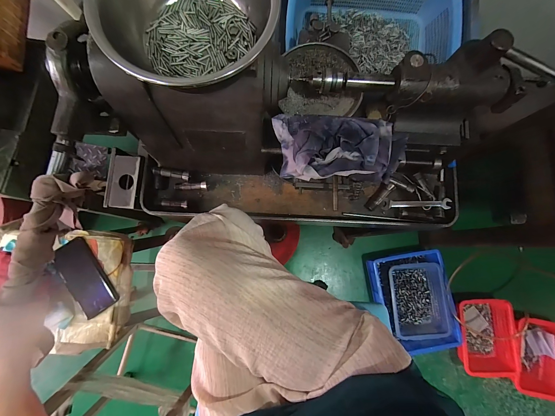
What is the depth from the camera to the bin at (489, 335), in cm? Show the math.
Opposite edges: (487, 299), (487, 378)
Actual size across the view ~ 35.5 cm
Size in the image = 378 - 299 = 79 px
Focal length ~ 240 px
Depth = focal length * actual size / size in the image = 240 * 35.5 / 79 = 107.8 cm
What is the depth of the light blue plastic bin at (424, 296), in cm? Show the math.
Opposite edges: (421, 262), (421, 339)
Actual size across the view ~ 34.9 cm
Size in the image = 339 - 262 = 77 px
Depth = focal length * actual size / size in the image = 240 * 34.9 / 77 = 108.8 cm
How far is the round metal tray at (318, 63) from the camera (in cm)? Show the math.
Opposite edges: (279, 101), (361, 100)
Actual size across the view ~ 13.6 cm
Size in the image = sqrt((361 - 279)**2 + (101 - 100)**2) = 82 px
Depth = focal length * actual size / size in the image = 240 * 13.6 / 82 = 39.8 cm
